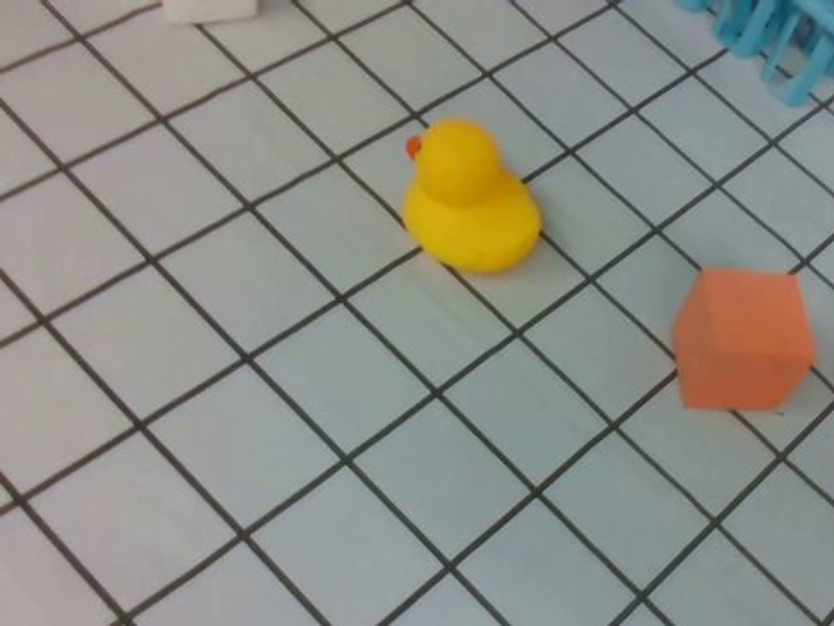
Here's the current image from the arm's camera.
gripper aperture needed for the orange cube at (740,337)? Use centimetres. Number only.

5.3

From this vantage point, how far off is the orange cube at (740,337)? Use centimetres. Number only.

35.3

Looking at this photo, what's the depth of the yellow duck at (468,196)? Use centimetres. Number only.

36.5

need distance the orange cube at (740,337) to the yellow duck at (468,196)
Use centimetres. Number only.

10.7

